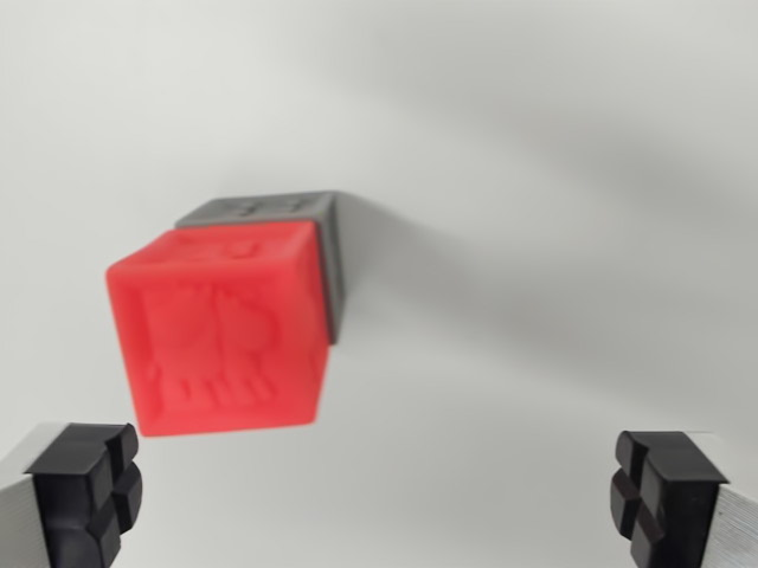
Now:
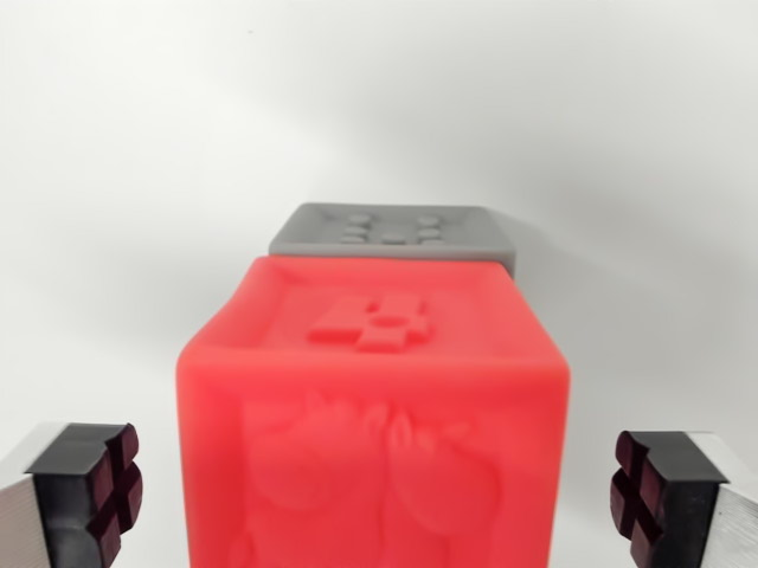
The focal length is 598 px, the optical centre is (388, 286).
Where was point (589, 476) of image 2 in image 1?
[441, 372]
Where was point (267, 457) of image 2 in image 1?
[157, 318]
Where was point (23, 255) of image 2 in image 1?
[33, 253]
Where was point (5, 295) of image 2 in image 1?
[24, 282]
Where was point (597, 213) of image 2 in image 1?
[413, 186]
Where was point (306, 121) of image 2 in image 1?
[209, 144]
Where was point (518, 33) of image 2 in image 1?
[339, 74]
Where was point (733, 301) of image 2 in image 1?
[517, 237]
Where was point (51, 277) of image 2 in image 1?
[53, 267]
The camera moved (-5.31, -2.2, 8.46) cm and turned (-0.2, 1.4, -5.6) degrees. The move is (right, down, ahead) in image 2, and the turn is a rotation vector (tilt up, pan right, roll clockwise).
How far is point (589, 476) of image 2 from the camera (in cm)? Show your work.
Same point in image 1: (441, 372)
Lens distortion: small
Corrected for the turn = (441, 372) rotated by (0.2, -1.4, 5.6) degrees = (418, 374)
Parallax in x = 418 - 589 = -171 px
Pixels from centre = 418 - 388 = 30 px
Depth = (focal length * move right - pixels from centre * move ahead) / parallax = (598 * (-5.31) - 30 * 8.46) / (-171) = (-3175.38 - 253.8) / (-171) = -3429.18 / (-171) = 20.1 cm
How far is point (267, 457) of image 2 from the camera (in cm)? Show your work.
Same point in image 1: (157, 318)
Lens distortion: small
Corrected for the turn = (157, 318) rotated by (0.2, -1.4, 5.6) degrees = (138, 293)
Parallax in y = 293 - 457 = -164 px
Pixels from centre = 293 - 286 = 7 px
Depth = (focal length * move down - pixels from centre * move ahead) / parallax = (598 * (-2.2) - 7 * 8.46) / (-164) = (-1315.6 - 59.22) / (-164) = -1374.82 / (-164) = 8.4 cm
